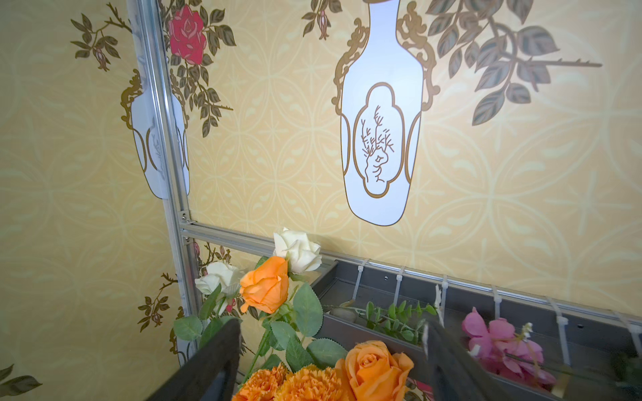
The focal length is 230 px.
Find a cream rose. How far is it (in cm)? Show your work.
Location: (295, 248)
Edge pixels: (279, 233), (316, 268)
Size in pixels = √((316 - 279)² + (268 - 233)²) = 51 px
True size ≈ 7.0 cm
Depth = focal length · true size / size in pixels = 230 · 7.0 / 51 = 31.6 cm
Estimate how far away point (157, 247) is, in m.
0.588
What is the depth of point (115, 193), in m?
0.501
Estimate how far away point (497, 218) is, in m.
0.305
